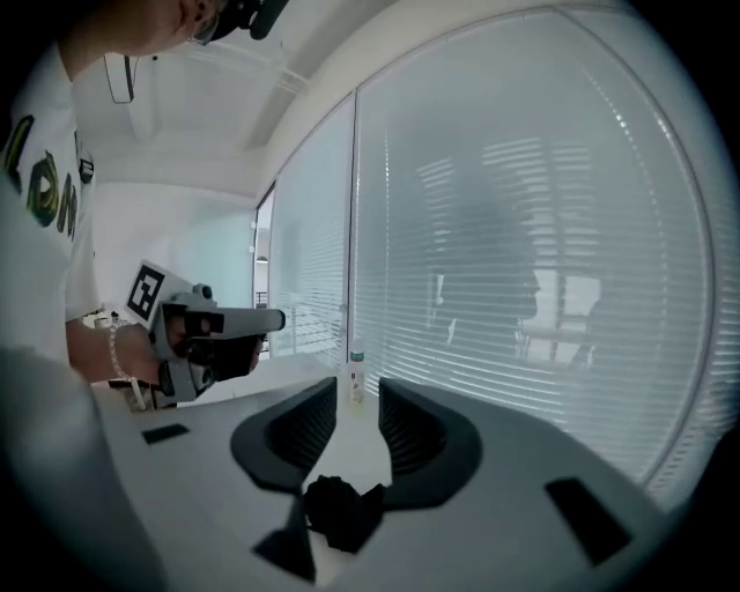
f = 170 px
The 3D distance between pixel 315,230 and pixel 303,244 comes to 14 cm.
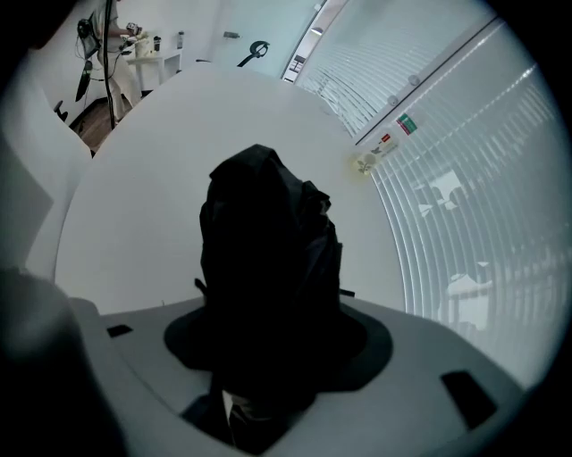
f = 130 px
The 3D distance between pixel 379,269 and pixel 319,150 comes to 29 cm.
